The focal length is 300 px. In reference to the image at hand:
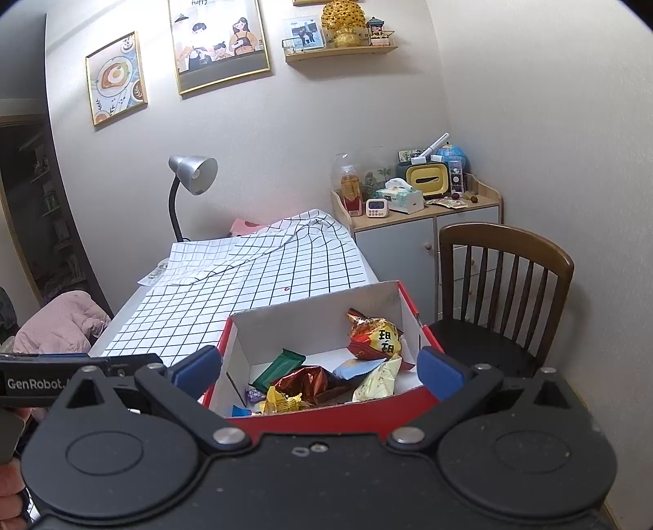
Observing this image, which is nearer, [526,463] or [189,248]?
[526,463]

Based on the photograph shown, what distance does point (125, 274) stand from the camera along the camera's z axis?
1290mm

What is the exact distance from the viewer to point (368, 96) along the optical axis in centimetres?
108.8

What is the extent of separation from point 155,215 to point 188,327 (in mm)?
782

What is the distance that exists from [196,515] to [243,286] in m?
0.798

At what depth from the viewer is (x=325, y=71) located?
1.028 metres

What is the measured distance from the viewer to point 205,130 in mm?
1079

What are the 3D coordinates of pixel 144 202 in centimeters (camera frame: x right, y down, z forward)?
(-78.5, -33.4, 116.5)

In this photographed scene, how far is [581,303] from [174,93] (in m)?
1.652

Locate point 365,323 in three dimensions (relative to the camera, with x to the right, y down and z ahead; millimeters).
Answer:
(67, 70, 454)

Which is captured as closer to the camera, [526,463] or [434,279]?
[526,463]

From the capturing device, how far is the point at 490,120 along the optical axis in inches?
34.72

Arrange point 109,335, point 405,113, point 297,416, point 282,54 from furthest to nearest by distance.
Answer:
point 405,113, point 282,54, point 109,335, point 297,416

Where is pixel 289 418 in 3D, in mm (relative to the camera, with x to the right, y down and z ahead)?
(-32, 142, 281)

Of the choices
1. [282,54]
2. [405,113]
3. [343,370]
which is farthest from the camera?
[405,113]

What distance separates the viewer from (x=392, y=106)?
3.647 feet

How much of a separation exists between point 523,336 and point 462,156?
0.755 metres

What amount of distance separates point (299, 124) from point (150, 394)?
1.235 m

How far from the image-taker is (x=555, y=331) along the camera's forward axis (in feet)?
2.144

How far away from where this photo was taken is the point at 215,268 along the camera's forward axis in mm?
949

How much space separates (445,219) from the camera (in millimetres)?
987

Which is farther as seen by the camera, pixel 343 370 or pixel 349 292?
pixel 349 292

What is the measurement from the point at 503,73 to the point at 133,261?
172.2 centimetres
